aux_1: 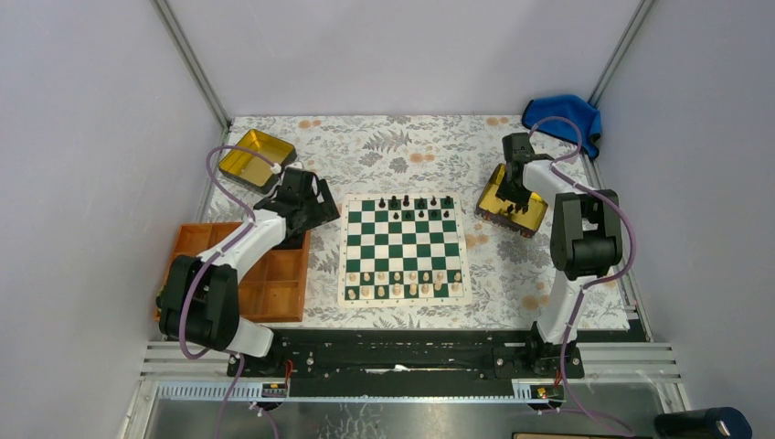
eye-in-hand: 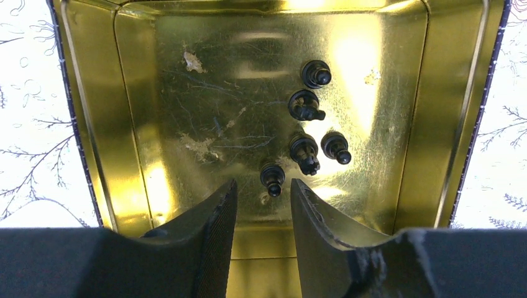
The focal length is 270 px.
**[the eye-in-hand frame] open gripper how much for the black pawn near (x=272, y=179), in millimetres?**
Looks like 15 millimetres.

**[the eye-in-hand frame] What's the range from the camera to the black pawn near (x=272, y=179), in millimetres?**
Roughly 166 millimetres.

